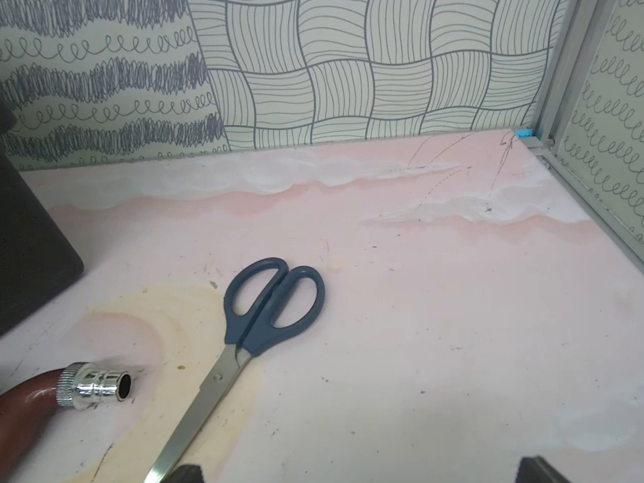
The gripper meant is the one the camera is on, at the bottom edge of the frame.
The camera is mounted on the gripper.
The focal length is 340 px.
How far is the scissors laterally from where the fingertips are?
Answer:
Just about 6.7 cm to the left.
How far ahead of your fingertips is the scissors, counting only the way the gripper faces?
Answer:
Roughly 11.3 cm.
